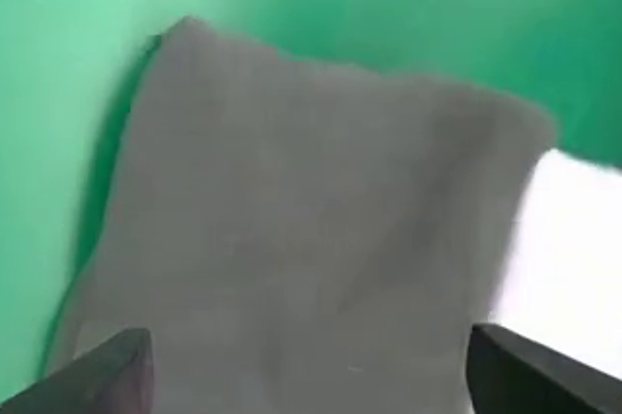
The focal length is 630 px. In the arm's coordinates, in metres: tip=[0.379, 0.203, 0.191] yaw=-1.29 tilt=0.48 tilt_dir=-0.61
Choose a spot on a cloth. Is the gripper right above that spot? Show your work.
Cloth: at (321, 179)
Where the gripper would land: (127, 281)
Gap right in the picture ≈ 0.075 m
Gap up in the picture ≈ 0.043 m
Picture right, in the arm's axes = (cos(yaw), sin(yaw)) = (cos(-1.29), sin(-1.29)) = (0.277, -0.961)
Picture up, in the arm's axes = (-sin(yaw), cos(yaw)) = (0.961, 0.277)
Move = gap right · picture right + gap up · picture up = 0.075 · (0.277, -0.961) + 0.043 · (0.961, 0.277) = (0.062, -0.060) m
Target = tip + move = (0.379, 0.203) + (0.062, -0.060) = (0.441, 0.143) m
Length of the move = √(0.062² + (-0.060)²) = 0.086 m
Lined up (within 0.02 m)? 0.086 ≥ 0.02, so no
